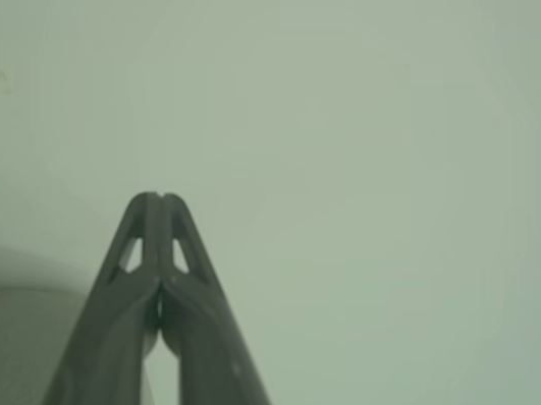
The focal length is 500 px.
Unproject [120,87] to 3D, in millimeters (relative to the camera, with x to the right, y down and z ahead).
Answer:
(-176, -140, 569)

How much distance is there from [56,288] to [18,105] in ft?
1.07

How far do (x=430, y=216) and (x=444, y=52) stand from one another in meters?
0.22

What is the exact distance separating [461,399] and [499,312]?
0.733 ft

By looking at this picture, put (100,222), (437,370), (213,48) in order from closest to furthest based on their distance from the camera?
1. (213,48)
2. (100,222)
3. (437,370)

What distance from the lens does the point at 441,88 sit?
60.6 cm

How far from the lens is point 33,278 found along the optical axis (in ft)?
2.42

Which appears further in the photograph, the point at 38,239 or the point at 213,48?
the point at 38,239

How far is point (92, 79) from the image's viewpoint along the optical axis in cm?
55.9

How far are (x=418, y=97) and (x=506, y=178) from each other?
0.17 meters

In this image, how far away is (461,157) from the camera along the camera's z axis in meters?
0.66

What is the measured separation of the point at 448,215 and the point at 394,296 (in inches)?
6.14

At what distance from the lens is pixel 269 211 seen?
692 mm

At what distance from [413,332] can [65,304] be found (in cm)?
54.4

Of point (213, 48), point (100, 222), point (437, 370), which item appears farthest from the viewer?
point (437, 370)

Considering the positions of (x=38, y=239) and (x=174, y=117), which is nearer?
(x=174, y=117)

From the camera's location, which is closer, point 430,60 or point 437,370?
point 430,60

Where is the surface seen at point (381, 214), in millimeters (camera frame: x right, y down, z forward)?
(143, 15, 706)

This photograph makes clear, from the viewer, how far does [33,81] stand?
21.72 inches

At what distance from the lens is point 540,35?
0.58 meters

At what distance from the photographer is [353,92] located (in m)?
0.60

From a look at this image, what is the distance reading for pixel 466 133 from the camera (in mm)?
642

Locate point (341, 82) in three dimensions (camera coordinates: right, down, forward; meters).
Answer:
(0.079, -0.137, 0.594)
